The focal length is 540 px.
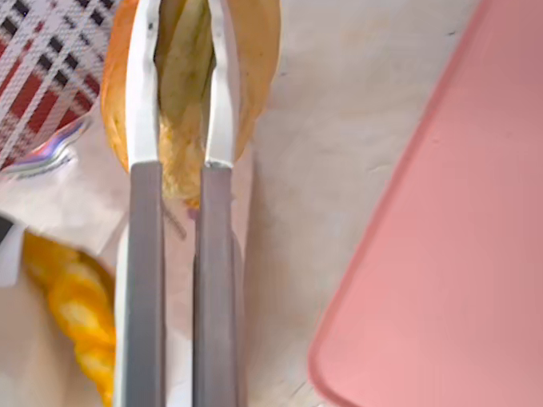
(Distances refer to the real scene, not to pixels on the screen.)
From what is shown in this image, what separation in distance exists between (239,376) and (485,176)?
381 mm

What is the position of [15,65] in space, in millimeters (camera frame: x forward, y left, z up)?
(727, 365, 185)

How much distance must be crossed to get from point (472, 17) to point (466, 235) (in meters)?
0.190

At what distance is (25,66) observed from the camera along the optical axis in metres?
0.739

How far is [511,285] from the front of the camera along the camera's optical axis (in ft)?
1.259

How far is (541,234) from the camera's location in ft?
1.291

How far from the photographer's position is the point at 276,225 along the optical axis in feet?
1.637

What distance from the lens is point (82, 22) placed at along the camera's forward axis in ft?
2.644

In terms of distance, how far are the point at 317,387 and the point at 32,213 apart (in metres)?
0.231

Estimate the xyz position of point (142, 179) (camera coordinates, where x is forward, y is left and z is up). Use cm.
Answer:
(10.1, 2.5, 0.4)

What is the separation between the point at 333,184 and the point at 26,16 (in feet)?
1.705

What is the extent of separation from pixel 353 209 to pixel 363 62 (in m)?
0.154

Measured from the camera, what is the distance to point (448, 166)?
45.0 centimetres

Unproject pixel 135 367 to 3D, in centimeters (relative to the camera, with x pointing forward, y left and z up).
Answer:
(8.3, 2.2, -2.5)

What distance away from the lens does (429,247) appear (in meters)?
0.422

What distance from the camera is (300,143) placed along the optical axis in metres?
0.535

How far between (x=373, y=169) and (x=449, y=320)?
143mm

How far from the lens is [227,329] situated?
0.291ft
